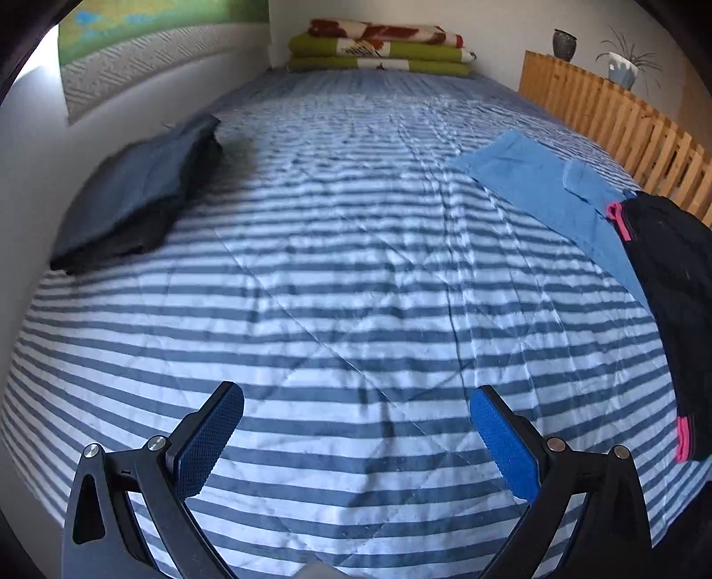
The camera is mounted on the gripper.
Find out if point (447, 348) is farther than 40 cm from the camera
no
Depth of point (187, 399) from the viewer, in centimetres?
Maybe 16.6 cm.
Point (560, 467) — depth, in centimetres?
The depth is 5.0 cm.
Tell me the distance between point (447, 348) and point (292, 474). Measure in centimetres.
Best guess: 13.4 cm.
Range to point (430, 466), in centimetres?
The depth is 14.4 cm.
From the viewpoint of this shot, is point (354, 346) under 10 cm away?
no
